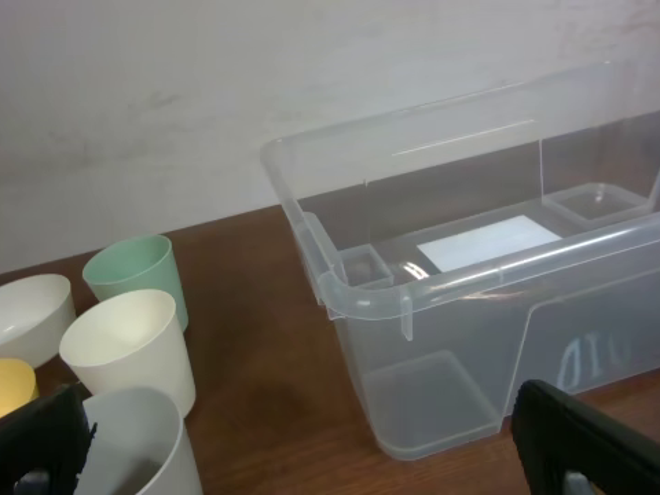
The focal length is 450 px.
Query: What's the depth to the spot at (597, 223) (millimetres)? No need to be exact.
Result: 455
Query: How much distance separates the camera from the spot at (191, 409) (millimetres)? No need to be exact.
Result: 325
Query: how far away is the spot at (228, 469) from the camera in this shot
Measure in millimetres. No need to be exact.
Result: 279
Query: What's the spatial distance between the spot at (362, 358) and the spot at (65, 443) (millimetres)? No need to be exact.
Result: 147
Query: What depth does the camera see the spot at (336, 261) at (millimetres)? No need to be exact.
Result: 220
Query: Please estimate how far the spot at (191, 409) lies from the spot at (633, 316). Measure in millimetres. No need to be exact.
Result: 293
